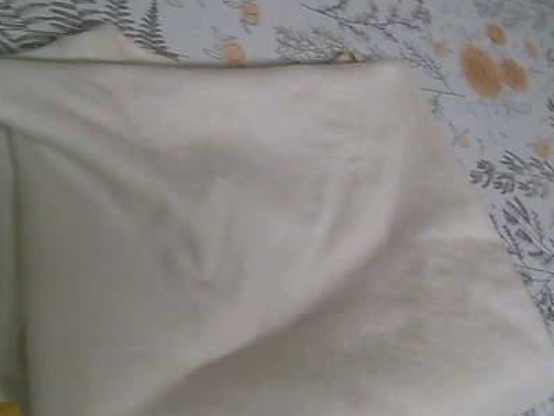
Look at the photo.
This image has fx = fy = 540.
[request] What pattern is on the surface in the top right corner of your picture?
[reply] It has a printed pattern of orange flowers and dark grey leafy sprigs on a pale background.
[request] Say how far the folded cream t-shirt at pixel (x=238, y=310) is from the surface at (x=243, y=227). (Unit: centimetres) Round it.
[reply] 4 cm
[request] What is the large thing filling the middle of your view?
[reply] It is a piece of plain cream-coloured fabric, lying slightly creased.
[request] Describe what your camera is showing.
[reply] A creased cream cloth is spread over a pale surface printed with orange flowers and grey leaves, with a small bit of yellow showing at the bottom left corner.
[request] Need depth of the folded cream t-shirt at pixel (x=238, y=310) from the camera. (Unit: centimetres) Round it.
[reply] 23 cm
